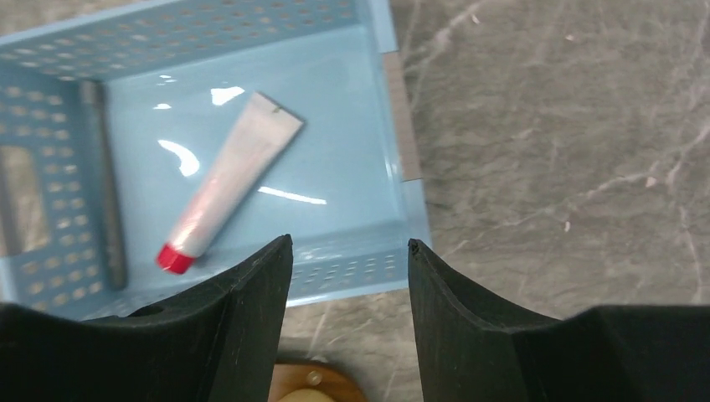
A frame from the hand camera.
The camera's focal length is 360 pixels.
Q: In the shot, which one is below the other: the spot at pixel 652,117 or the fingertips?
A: In the shot, the fingertips are below the spot at pixel 652,117.
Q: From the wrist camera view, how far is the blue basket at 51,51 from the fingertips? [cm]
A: About 27.3 cm straight-line.
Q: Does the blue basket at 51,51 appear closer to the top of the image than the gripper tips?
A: Yes.
